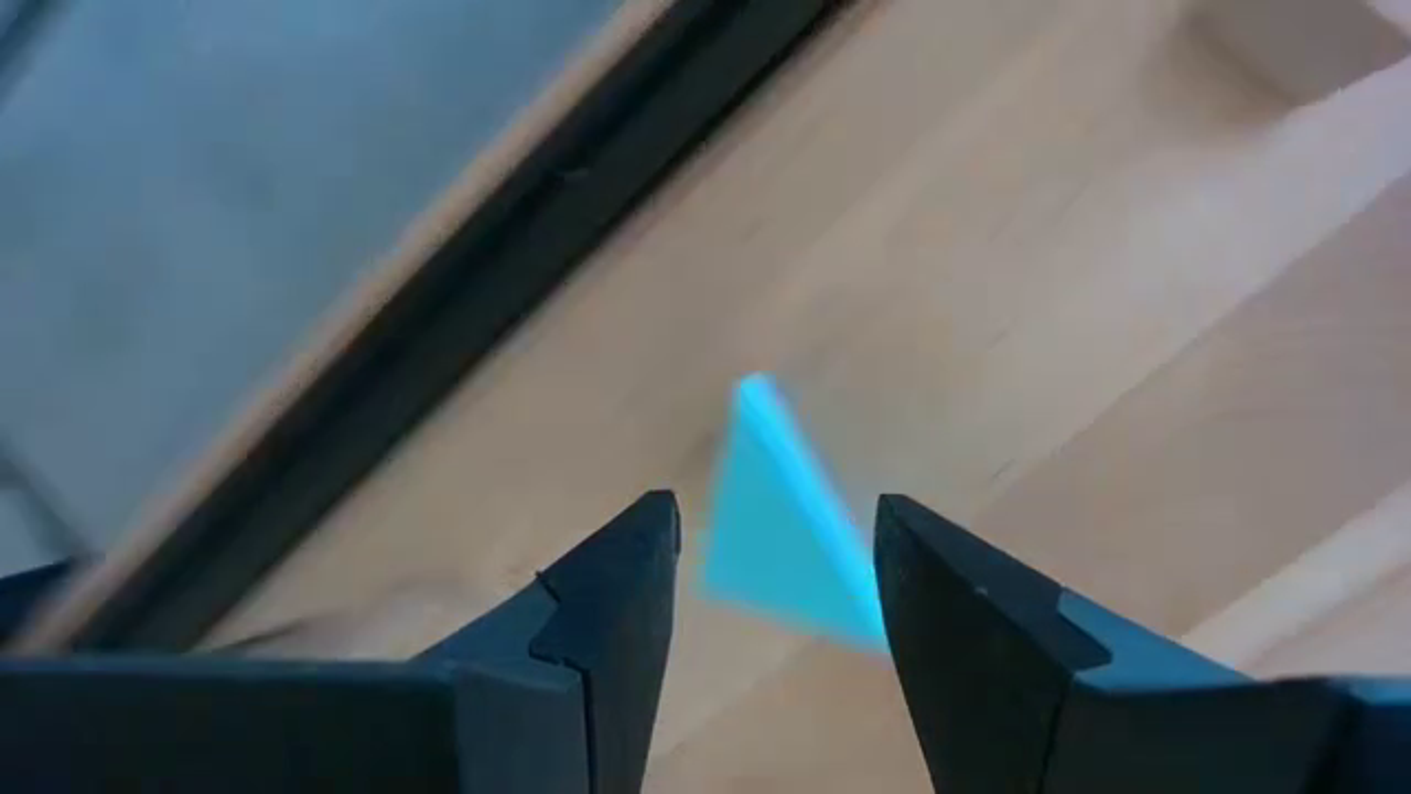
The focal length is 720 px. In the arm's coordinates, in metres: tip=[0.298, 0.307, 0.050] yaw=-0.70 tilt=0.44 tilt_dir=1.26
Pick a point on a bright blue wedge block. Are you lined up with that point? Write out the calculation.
Bright blue wedge block: pixel (777, 530)
Spot straight below the gripper: (794, 506)
Error right in the picture ≈ -0.004 m
Error up in the picture ≈ -0.005 m
Picture right, in the arm's axes = (cos(yaw), sin(yaw)) = (cos(-0.70), sin(-0.70)) = (0.765, -0.644)
Picture up, in the arm's axes = (-sin(yaw), cos(yaw)) = (0.644, 0.765)
Move = error right × picture right + error up × picture up = -0.004 × (0.765, -0.644) + (-0.005) × (0.644, 0.765) = (-0.006, -0.001) m
Target = tip + move = (0.298, 0.307) + (-0.006, -0.001) = (0.292, 0.306) m
Length of the move = √((-0.006)² + (-0.001)²) = 0.006 m
Lined up (within 0.02 m)? 0.006 < 0.02, so yes
